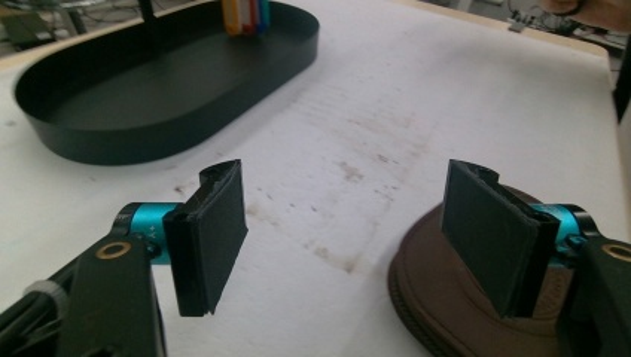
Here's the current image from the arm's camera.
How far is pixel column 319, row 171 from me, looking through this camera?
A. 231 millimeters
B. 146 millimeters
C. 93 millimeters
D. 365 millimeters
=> A
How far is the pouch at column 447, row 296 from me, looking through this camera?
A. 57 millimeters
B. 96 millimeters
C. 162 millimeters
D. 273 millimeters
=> C
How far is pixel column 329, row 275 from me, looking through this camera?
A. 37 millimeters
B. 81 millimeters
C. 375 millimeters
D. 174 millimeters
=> D
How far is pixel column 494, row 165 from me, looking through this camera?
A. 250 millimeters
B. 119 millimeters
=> A
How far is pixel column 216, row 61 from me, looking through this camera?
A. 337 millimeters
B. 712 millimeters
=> A
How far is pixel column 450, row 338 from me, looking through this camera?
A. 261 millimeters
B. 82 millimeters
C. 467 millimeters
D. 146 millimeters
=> D
